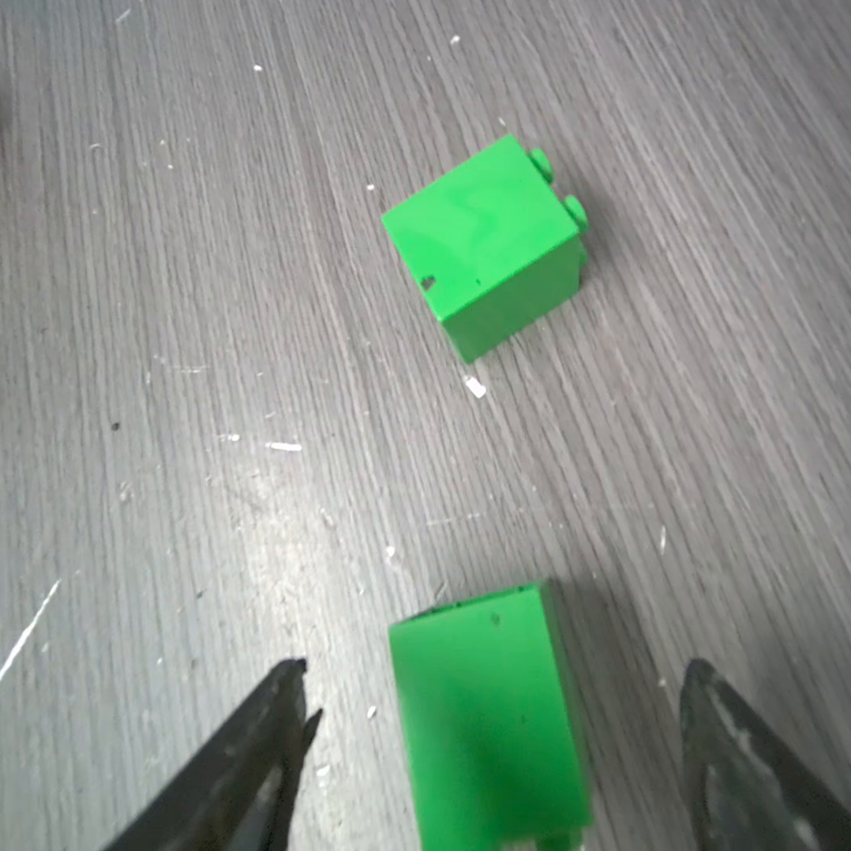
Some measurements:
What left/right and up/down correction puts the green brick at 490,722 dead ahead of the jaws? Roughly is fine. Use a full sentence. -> The alignment correction needed for the green brick at 490,722 in the tool frame is 2 millimetres left and 10 millimetres down.
